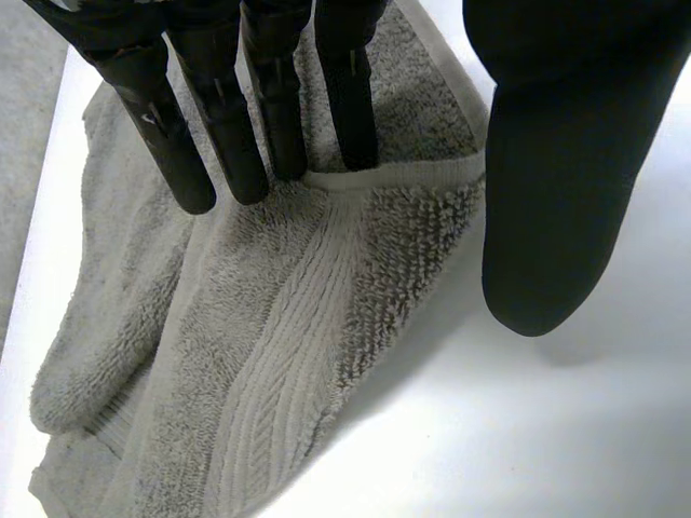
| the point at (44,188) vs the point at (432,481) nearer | point at (432,481) |
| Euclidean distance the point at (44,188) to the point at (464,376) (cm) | 72.5 |
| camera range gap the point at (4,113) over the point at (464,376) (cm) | 52.1 |
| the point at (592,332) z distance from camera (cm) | 13.2 |
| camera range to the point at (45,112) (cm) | 72.2 |
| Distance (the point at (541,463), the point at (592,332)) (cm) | 4.3 |
